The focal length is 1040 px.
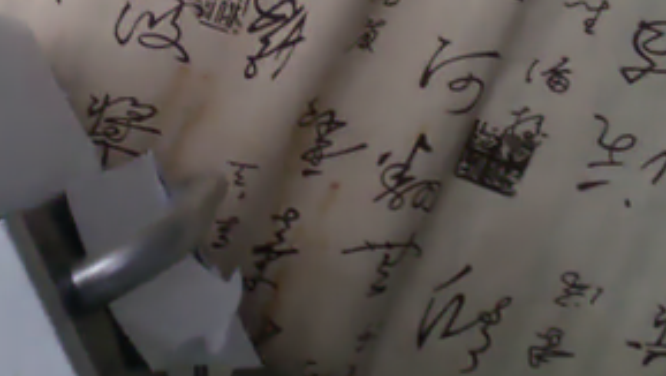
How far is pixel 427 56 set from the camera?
1.600 ft

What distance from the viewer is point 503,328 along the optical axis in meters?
0.508

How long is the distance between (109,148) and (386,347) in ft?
0.530

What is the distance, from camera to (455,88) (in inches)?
19.21

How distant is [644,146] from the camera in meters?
0.502

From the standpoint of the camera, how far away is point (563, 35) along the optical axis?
49.5 centimetres

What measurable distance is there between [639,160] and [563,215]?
0.043m

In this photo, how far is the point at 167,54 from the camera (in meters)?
0.489

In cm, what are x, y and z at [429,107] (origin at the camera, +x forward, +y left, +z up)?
(48.9, -4.5, 3.8)

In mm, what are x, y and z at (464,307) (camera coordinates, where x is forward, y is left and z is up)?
(507, -61, -56)

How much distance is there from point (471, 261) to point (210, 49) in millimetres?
158

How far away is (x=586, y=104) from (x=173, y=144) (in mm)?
193

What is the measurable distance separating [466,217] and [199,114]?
13.5 centimetres

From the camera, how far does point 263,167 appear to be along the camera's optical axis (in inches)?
19.37

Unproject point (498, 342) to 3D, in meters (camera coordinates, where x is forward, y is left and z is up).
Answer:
(0.509, -0.077, -0.071)

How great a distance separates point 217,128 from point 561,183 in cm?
16.2

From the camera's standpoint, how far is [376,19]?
19.25 inches

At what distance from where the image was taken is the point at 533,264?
19.92 inches
